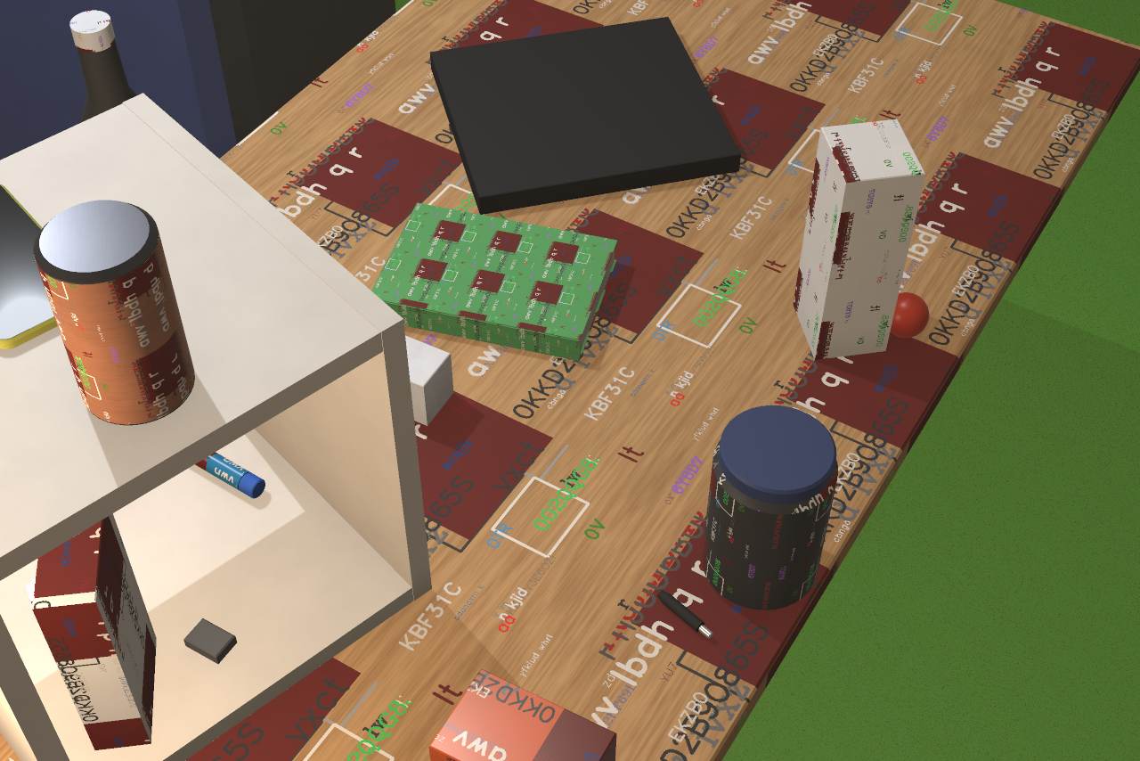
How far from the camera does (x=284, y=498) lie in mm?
1206

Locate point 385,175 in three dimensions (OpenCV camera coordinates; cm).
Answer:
(-18.0, -19.9, 149.8)

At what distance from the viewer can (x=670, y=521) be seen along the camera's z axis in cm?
121.4

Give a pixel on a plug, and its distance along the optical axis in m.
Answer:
(684, 613), 1.145 m

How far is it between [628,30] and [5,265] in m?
0.830

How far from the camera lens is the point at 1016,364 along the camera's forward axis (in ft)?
8.476

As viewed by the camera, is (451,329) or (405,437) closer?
(405,437)

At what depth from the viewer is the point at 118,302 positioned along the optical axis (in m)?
0.821

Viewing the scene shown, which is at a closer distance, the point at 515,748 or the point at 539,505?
the point at 515,748

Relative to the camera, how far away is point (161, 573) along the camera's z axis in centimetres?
115.7

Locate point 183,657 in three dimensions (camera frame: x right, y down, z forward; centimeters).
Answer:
(-27.8, 19.9, 110.7)

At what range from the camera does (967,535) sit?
7.675ft

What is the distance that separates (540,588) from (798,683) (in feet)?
3.560

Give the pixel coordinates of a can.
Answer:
[116,310]

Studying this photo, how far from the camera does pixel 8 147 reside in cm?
258.4

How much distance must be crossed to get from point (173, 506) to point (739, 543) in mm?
443

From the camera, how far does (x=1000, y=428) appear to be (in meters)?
2.487

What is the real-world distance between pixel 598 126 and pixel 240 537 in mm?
575

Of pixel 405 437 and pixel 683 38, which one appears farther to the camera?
pixel 683 38
